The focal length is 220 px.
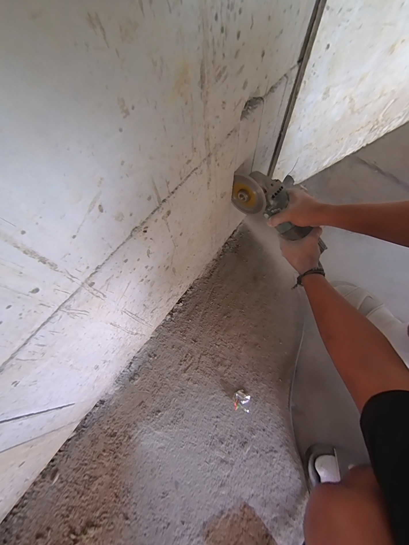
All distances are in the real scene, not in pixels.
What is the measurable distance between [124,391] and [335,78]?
33.69 inches

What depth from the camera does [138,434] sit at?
1.647 feet

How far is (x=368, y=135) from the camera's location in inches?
30.47

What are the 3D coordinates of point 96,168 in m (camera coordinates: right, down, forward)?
(-0.094, -0.091, 0.191)

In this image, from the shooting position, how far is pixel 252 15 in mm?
244

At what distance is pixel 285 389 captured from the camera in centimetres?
52.5

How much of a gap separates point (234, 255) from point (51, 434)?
58.1cm

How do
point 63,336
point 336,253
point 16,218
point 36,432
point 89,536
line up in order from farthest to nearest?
point 336,253
point 89,536
point 36,432
point 63,336
point 16,218

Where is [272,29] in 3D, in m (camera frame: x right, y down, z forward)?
(0.088, -0.316, 0.284)

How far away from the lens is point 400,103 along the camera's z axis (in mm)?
714

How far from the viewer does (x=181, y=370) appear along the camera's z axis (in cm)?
55.2

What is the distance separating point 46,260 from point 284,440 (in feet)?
1.89

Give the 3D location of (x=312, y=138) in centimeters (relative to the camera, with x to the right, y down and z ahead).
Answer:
(29.4, -36.4, 59.5)

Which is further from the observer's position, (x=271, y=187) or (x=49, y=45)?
(x=271, y=187)

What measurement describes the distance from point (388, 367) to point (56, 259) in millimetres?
402

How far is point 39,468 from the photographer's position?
453mm

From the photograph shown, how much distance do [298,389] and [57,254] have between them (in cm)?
56.2

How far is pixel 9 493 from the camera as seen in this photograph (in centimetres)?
40.3

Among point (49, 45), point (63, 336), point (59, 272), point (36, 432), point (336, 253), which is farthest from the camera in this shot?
point (336, 253)

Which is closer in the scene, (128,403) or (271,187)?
(271,187)

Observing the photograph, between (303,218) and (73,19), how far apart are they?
0.42 m

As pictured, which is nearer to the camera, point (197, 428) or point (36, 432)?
point (36, 432)

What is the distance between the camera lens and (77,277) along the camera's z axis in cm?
24.4
